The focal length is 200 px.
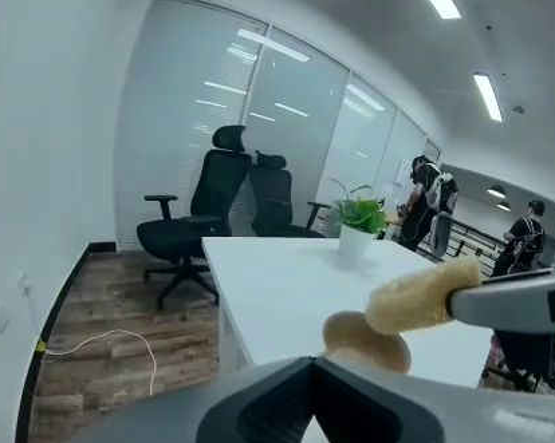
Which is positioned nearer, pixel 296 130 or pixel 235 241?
pixel 235 241

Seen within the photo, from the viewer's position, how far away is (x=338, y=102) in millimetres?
2259

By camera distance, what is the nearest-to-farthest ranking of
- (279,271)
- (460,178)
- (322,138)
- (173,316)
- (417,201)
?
(279,271) → (173,316) → (417,201) → (322,138) → (460,178)

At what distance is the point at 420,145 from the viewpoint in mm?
3105

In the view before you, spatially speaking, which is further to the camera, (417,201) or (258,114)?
(258,114)

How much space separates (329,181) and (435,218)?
4.433 ft

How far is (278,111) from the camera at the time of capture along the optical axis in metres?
2.033

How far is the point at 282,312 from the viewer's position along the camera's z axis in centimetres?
29.4

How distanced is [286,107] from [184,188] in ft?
4.236

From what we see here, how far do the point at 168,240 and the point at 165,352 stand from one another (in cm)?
62.4

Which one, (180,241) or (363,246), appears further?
(180,241)

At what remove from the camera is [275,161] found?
196.4 cm

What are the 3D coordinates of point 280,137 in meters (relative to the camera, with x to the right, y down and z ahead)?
(0.021, -0.899, 2.135)

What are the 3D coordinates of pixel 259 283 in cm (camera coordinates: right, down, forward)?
(-3.5, 11.3, 36.4)

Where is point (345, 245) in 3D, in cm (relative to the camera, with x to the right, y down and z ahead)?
(19.6, 6.8, 56.3)

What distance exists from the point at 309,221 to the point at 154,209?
1.463m

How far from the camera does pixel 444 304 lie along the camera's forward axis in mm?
106

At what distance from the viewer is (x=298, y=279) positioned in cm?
40.6

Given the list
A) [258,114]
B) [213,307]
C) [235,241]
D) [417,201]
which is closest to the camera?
[235,241]

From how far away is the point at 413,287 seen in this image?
12.5 centimetres

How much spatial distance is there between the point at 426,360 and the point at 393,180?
346.9 centimetres

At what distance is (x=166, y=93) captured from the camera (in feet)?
5.202

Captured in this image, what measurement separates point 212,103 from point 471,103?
3774 millimetres
